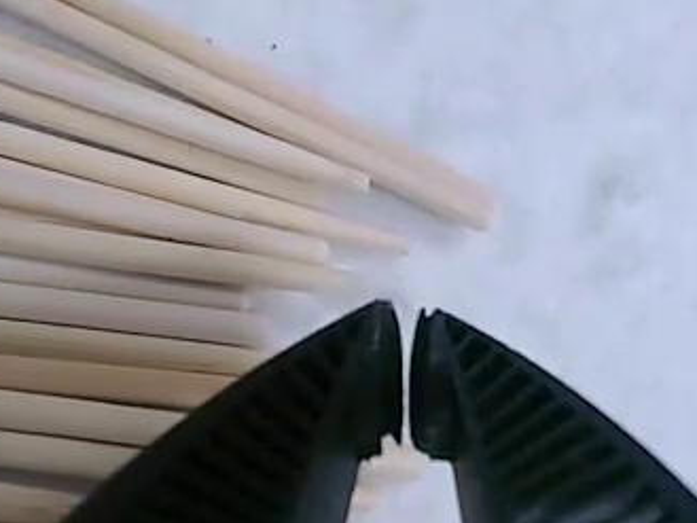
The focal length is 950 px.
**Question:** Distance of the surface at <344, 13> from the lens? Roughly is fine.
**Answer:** About 20 cm

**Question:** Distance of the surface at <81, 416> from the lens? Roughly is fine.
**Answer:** About 17 cm

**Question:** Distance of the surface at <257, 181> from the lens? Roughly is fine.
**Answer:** About 19 cm

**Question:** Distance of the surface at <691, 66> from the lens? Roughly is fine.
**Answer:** About 21 cm

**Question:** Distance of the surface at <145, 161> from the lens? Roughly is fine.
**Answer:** About 19 cm

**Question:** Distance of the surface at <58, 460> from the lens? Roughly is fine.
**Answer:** About 17 cm

